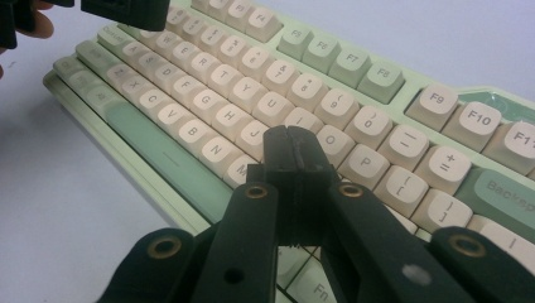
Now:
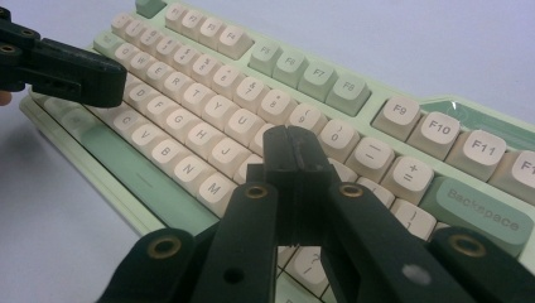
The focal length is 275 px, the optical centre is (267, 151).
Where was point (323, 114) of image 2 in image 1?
[356, 100]
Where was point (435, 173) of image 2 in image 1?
[472, 164]
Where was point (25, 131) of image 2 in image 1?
[47, 108]
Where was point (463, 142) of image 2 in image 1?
[504, 133]
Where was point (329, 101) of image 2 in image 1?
[362, 88]
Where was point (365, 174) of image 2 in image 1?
[398, 163]
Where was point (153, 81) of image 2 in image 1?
[179, 61]
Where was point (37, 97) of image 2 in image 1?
[62, 72]
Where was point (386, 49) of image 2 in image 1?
[416, 40]
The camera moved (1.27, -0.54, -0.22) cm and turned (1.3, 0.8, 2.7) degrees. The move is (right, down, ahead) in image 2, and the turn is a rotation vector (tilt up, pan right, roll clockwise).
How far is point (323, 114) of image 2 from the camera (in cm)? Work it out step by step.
Same point in image 1: (356, 100)
Lens distortion: small
Corrected for the turn = (356, 100) rotated by (-1.3, -0.8, -2.7) degrees = (349, 103)
Parallax in x = 349 − 323 = 26 px
Pixels from centre = 349 − 267 = 82 px
Depth = (focal length × move right − pixels from centre × move ahead) / parallax = (275 × 1.27 − 82 × (-0.22)) / 26 = (349.25 − (-18.04)) / 26 = 367.29 / 26 = 14.1 cm
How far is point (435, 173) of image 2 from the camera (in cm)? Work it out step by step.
Same point in image 1: (472, 164)
Lens distortion: small
Corrected for the turn = (472, 164) rotated by (-1.3, -0.8, -2.7) degrees = (467, 161)
Parallax in x = 467 − 435 = 32 px
Pixels from centre = 467 − 267 = 200 px
Depth = (focal length × move right − pixels from centre × move ahead) / parallax = (275 × 1.27 − 200 × (-0.22)) / 32 = (349.25 − (-44)) / 32 = 393.25 / 32 = 12.3 cm
